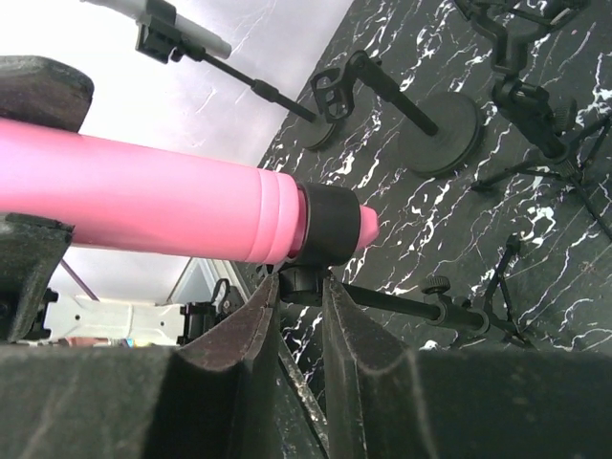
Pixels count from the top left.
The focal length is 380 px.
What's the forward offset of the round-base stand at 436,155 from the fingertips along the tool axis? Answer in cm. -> Approximately 30.3 centimetres.
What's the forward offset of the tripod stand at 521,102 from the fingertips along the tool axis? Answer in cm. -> Approximately 13.1 centimetres.
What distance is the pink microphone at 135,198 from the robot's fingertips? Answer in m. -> It's 0.072 metres.
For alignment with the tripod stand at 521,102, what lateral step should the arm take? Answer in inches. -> About 5.3 inches to the right.
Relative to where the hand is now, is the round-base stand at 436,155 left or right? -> From what I can see, right.
